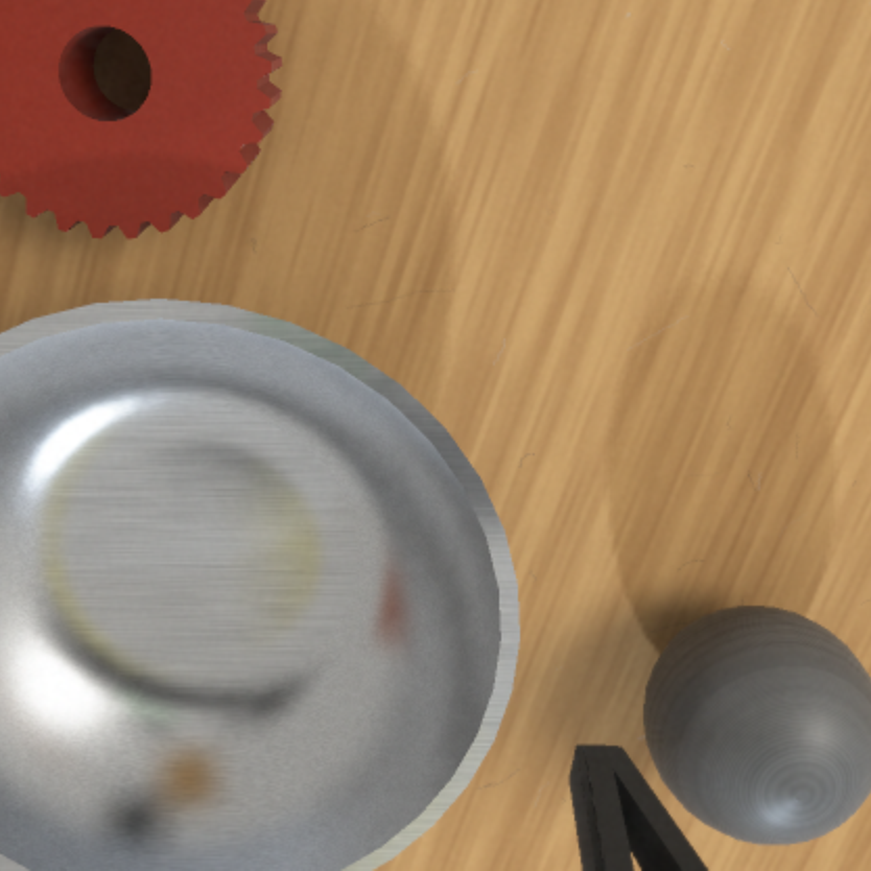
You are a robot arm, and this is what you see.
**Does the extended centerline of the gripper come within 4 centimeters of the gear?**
no

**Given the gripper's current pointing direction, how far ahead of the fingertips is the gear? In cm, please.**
6.8 centimeters

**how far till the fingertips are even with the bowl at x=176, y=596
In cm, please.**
6.0 centimeters

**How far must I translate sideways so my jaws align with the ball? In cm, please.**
right: 7.5 centimeters

